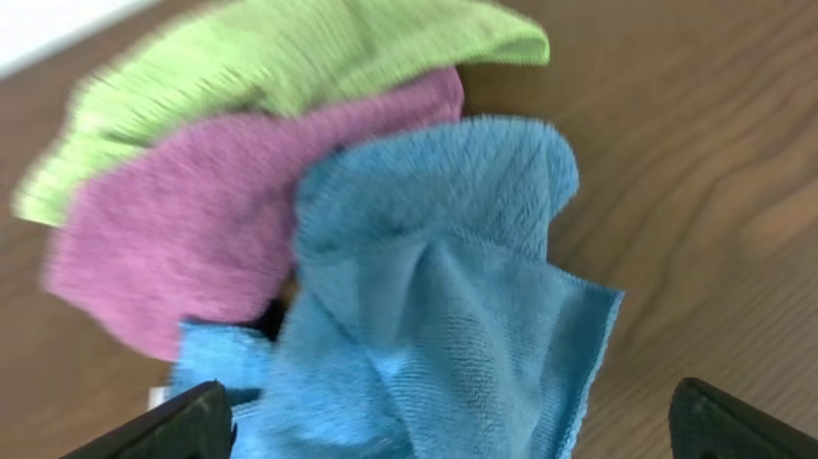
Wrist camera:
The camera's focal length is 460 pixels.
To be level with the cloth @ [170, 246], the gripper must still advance 9.2 centimeters.
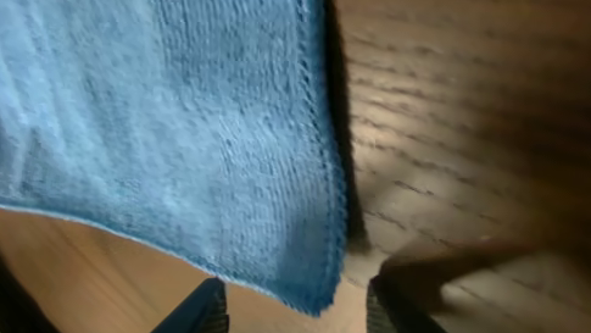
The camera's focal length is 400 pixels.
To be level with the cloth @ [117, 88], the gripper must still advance 5.5 centimeters.
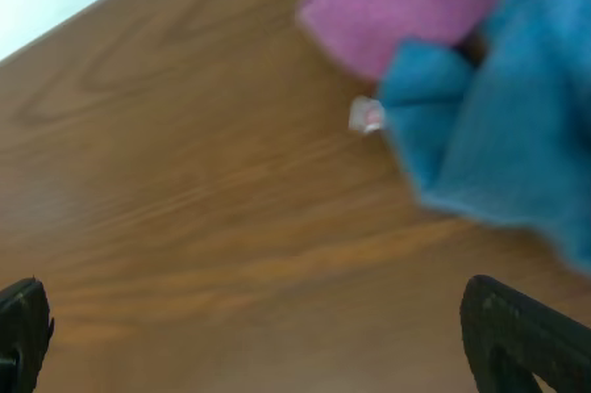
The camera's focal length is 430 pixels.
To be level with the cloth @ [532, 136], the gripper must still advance 10.8 centimeters.
